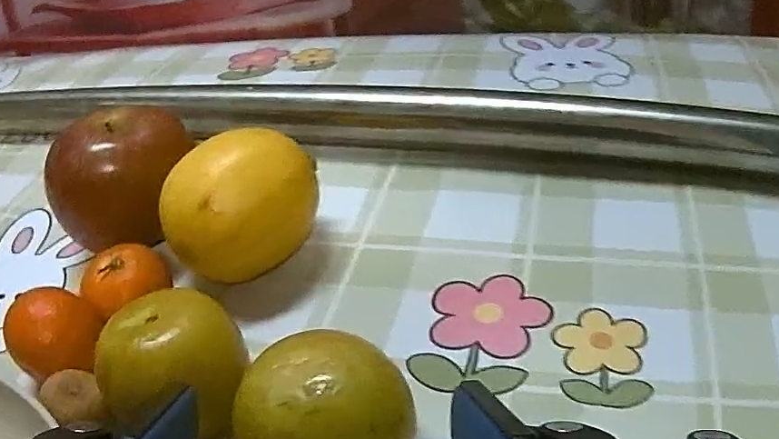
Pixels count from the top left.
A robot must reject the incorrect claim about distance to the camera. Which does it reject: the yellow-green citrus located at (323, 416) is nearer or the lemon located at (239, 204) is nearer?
the lemon is nearer
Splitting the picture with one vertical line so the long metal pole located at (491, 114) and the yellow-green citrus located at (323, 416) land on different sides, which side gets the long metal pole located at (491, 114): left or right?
right
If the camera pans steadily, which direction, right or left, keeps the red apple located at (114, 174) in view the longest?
left
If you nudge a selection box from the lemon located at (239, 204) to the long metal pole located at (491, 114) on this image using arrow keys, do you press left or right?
right
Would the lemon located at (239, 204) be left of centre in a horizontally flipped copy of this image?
no
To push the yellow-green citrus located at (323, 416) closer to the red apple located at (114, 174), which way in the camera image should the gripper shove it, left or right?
left
